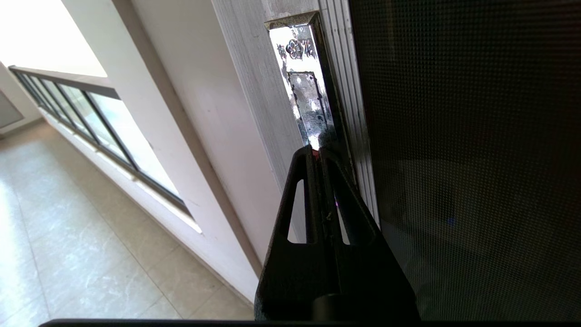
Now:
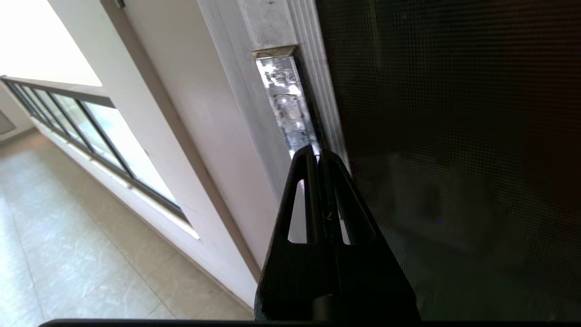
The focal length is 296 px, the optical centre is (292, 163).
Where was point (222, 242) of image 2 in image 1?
[224, 237]
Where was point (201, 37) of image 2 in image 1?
[207, 26]
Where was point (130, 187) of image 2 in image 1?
[134, 179]
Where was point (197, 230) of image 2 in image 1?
[199, 224]
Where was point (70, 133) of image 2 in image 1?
[76, 124]
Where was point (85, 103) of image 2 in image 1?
[91, 95]
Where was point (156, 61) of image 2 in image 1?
[161, 52]
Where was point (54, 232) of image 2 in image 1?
[59, 222]
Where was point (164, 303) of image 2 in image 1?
[166, 296]
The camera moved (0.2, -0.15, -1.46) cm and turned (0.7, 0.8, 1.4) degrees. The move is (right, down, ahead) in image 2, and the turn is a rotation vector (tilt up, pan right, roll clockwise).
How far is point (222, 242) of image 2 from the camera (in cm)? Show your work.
In image 1: (224, 237)
Lens distortion: small
Without the rotation = (224, 237) rotated by (-0.7, -0.8, -1.4) degrees = (221, 243)
Parallax in x = 221 − 222 = -1 px, too small to triangulate
Depth ≈ 113.4 cm
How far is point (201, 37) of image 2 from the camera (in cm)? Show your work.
In image 1: (207, 26)
Lens distortion: small
Without the rotation = (207, 26) rotated by (-0.7, -0.8, -1.4) degrees = (200, 32)
Parallax in y = 32 − 37 = -5 px, too small to triangulate
Depth ≈ 50.5 cm
